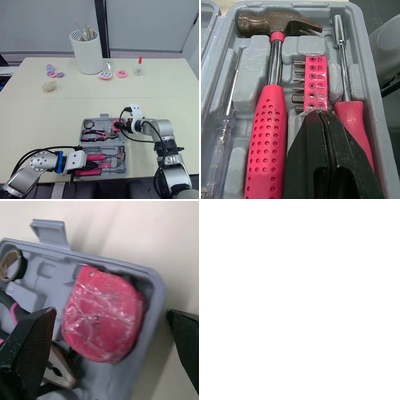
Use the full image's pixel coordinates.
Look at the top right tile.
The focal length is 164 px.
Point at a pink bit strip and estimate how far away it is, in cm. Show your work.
Pixel: (315, 82)
Opposite edges: (304, 83), (327, 83)
Size in pixels = 327 - 304 = 23 px
Real size ~ 1.6 cm
Depth = focal length * real size / size in pixels = 164 * 1.6 / 23 = 11.4 cm
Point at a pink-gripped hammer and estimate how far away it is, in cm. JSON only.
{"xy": [272, 124], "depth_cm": 9.7}
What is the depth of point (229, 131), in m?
0.105
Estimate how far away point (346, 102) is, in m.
0.104
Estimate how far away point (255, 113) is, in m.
0.104
